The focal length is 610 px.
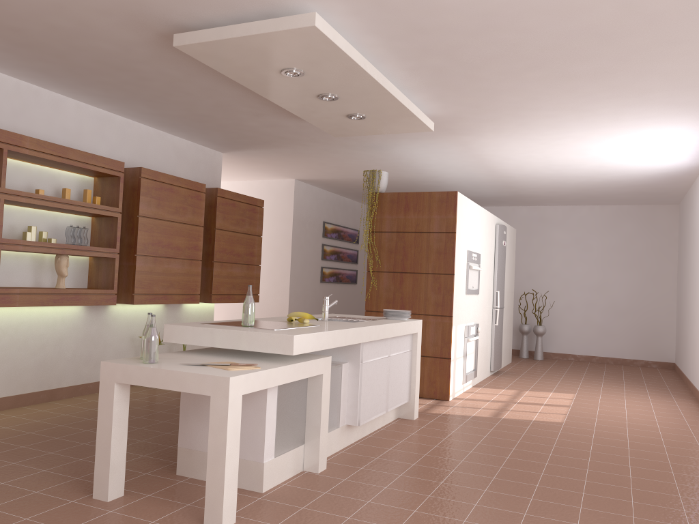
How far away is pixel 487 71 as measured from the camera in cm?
397

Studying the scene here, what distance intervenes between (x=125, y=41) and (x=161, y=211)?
79.6 inches

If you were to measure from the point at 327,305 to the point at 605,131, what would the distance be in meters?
2.98

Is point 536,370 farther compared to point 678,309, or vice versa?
point 678,309

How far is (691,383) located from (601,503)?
4.73m

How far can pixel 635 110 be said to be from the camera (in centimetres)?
466

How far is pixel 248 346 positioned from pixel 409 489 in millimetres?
1132

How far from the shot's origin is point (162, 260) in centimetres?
555

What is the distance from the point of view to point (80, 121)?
5.11 m

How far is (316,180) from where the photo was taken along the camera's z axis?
28.0ft

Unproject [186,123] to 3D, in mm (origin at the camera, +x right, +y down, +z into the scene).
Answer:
(-1537, -1299, 5690)

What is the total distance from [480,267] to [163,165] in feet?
11.6

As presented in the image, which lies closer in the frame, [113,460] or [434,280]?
[113,460]

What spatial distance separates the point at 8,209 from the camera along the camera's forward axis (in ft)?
14.6

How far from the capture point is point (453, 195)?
5806mm

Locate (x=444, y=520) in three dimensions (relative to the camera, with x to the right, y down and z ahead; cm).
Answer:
(43, 119, 278)

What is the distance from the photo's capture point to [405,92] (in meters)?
4.47

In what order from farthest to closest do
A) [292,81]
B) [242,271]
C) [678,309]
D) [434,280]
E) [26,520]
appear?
[678,309], [242,271], [434,280], [292,81], [26,520]

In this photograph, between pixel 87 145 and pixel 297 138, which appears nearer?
pixel 87 145

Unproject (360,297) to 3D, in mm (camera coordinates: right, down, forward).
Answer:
(201, 627, 10792)

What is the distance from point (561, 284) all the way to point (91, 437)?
25.8 feet

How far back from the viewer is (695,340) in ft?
22.5

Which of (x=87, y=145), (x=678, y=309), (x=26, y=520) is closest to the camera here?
(x=26, y=520)
